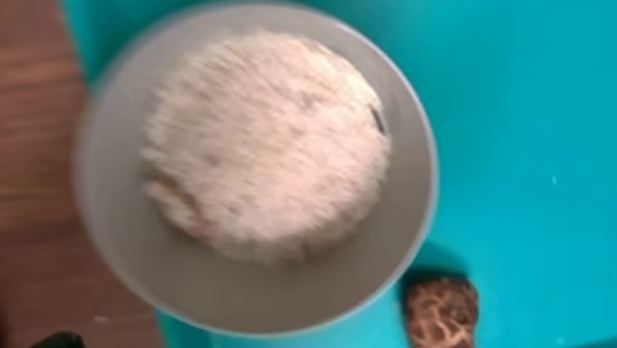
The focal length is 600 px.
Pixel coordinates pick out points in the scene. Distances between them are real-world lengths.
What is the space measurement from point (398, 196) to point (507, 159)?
59 millimetres

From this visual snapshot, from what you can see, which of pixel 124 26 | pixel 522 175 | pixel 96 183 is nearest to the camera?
pixel 96 183

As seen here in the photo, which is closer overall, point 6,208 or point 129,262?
point 129,262

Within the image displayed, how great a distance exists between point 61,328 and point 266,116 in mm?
138

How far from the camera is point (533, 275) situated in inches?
10.78

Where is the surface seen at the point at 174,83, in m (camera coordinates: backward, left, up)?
(-0.232, 0.050, 0.034)

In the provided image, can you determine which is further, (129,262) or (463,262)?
(463,262)

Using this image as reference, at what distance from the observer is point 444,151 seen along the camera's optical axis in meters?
0.254

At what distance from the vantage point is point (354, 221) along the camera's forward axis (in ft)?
0.810

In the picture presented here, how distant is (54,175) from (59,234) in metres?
0.026

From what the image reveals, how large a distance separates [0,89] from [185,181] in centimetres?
8.1

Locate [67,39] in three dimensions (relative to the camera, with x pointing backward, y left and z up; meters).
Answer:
(-0.240, 0.093, 0.052)

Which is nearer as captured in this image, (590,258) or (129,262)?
(129,262)

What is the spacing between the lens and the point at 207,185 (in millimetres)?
239

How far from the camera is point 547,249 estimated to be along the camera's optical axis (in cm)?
27.0

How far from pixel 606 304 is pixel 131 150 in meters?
0.228

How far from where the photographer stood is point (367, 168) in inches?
9.43

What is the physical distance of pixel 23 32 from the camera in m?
0.238

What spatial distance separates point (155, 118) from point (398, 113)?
0.305 feet

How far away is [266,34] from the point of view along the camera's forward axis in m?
0.227

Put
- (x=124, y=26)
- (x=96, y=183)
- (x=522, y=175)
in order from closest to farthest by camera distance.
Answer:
1. (x=96, y=183)
2. (x=124, y=26)
3. (x=522, y=175)

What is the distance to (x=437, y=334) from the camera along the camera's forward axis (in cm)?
25.0

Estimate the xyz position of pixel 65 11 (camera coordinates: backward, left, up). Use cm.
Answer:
(-23.6, 9.3, 6.2)
